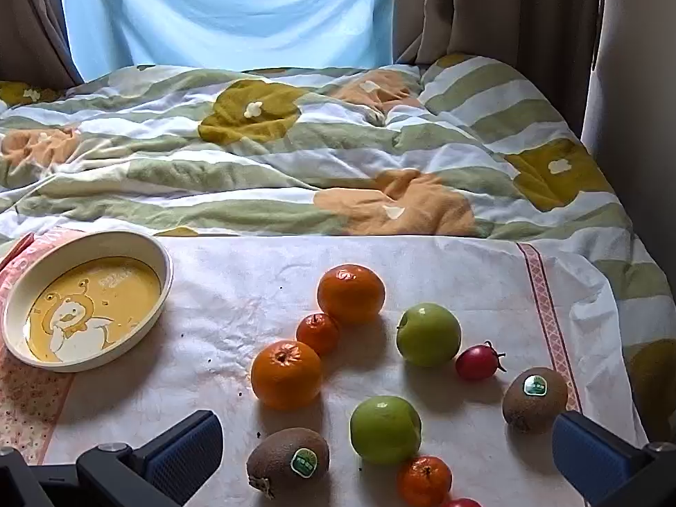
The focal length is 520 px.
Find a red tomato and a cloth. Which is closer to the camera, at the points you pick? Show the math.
Red tomato: at (476, 363), depth: about 42.8 cm
Cloth: at (251, 283), depth: about 52.1 cm
Comparison: 42.8 < 52.1
Closer to the camera: red tomato
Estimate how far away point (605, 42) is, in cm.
128.5
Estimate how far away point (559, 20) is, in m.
1.308
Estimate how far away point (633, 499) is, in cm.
7.1
